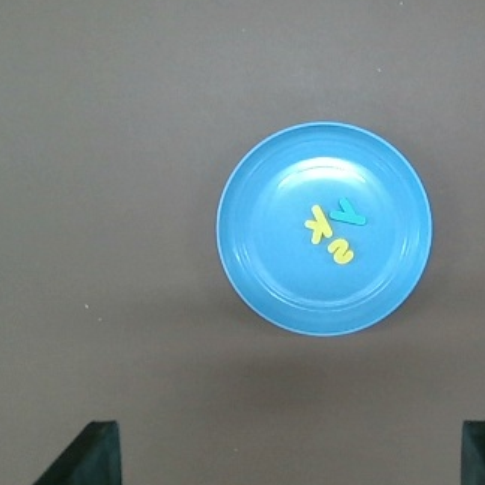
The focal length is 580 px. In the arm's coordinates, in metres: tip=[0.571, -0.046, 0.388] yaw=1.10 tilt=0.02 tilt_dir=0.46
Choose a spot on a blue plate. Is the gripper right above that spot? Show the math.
Blue plate: pixel (280, 285)
Spot straight below the gripper: (313, 240)
Gap right in the image ≈ -0.032 m
Gap up in the image ≈ -0.041 m
Image right, in the arm's axes = (cos(yaw), sin(yaw)) = (cos(1.10), sin(1.10)) = (0.454, 0.891)
Image up, in the arm's axes = (-sin(yaw), cos(yaw)) = (-0.891, 0.454)
Move = gap right · image right + gap up · image up = -0.032 · (0.454, 0.891) + (-0.041) · (-0.891, 0.454) = (0.022, -0.047) m
New position = tip + move = (0.571, -0.046) + (0.022, -0.047) = (0.593, -0.093) m
Distance to move = √(0.022² + (-0.047)²) = 0.052 m
Lined up (within 0.02 m)? 0.052 ≥ 0.02, so no
